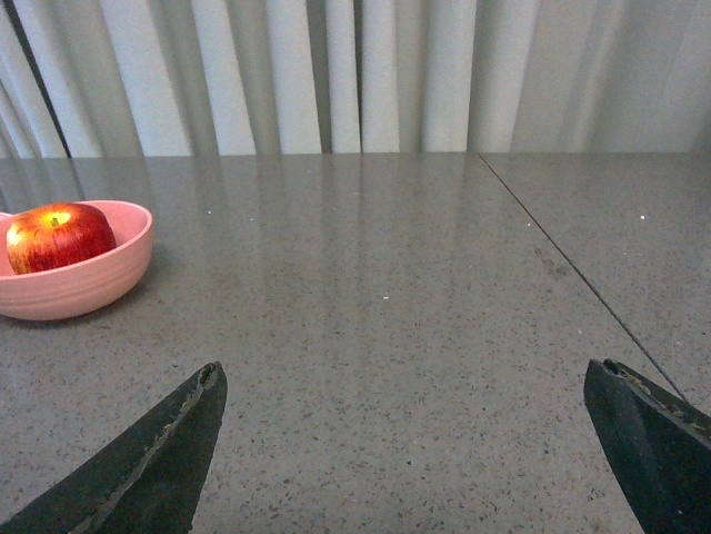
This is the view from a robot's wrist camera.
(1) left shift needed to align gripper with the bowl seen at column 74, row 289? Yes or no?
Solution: yes
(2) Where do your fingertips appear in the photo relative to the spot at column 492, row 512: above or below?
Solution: above
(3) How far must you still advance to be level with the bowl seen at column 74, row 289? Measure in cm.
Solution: 16.8 cm
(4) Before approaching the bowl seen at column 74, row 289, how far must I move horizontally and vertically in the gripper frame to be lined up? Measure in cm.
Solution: 19.4 cm to the left and 8.5 cm down
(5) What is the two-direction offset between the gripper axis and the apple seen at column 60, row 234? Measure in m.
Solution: 0.219 m to the left and 0.063 m down
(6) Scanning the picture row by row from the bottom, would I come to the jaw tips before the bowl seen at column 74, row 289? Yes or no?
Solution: yes
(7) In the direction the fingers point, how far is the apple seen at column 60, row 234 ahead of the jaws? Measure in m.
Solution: 0.207 m
